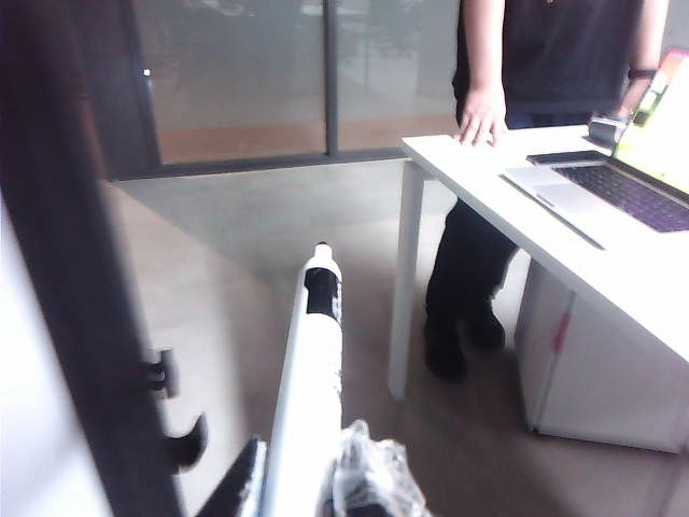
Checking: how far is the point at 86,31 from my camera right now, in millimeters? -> 2071 mm.
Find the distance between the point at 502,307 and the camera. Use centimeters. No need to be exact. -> 170 cm.
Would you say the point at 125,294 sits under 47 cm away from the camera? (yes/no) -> Yes.
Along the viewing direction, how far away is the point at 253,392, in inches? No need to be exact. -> 50 in.
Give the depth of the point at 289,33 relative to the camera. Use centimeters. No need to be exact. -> 232 cm.
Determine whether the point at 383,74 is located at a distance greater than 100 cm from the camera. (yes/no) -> Yes.
